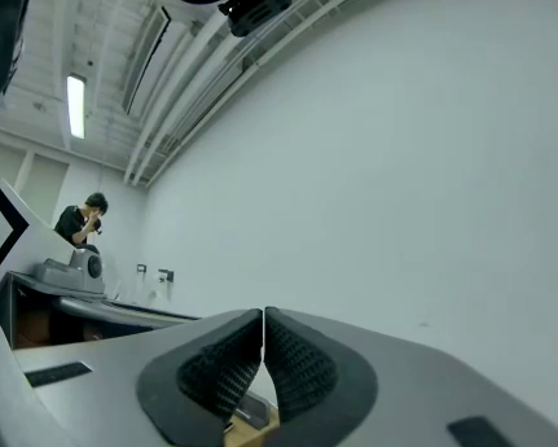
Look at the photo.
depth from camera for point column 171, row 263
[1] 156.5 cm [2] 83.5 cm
1

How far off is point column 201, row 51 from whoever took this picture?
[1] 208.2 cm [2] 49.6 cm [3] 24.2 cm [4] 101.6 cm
4

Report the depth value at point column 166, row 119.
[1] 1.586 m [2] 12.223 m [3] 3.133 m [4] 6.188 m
1

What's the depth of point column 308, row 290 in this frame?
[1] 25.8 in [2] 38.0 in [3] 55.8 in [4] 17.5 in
1

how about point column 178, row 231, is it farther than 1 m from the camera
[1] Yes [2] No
1

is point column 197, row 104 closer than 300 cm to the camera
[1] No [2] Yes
2

